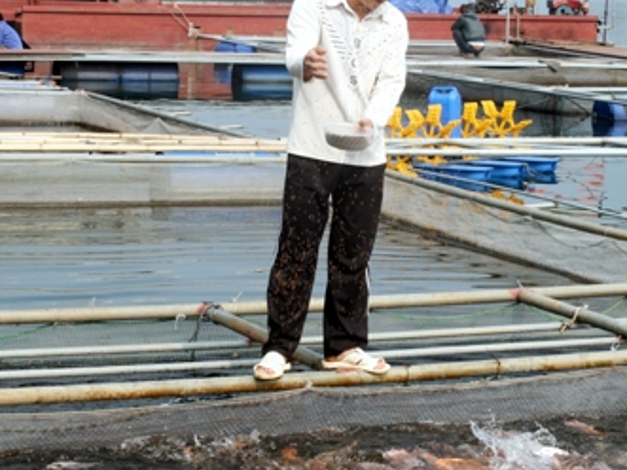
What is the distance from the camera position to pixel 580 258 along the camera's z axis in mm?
10308

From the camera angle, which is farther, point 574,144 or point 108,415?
point 574,144

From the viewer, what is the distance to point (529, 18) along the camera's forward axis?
3631cm

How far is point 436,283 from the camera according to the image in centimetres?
1054

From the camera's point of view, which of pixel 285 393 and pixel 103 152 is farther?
pixel 103 152

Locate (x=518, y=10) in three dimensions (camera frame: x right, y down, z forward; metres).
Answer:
(5.45, -5.98, 37.13)

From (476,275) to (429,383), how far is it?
3.93 metres

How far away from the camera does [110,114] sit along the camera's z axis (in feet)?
60.2

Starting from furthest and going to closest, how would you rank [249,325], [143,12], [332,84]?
[143,12]
[249,325]
[332,84]

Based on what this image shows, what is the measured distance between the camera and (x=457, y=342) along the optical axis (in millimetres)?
8194

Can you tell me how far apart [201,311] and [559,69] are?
2011cm

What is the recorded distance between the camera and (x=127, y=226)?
506 inches

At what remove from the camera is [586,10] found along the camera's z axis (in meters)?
40.0

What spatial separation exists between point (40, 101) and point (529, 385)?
44.1ft

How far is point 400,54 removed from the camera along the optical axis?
616 centimetres

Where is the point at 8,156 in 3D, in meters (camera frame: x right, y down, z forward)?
(-2.81, -0.73, 13.13)

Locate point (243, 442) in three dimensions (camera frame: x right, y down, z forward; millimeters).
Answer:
(-314, 932, 6327)

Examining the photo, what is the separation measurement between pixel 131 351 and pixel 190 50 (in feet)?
84.1

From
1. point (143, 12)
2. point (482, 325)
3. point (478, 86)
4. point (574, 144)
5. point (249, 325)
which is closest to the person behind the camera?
point (249, 325)

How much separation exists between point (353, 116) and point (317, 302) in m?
1.80

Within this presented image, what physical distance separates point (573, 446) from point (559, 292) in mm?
1644

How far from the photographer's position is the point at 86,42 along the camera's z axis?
32.4 m

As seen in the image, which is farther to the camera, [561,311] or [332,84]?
[561,311]
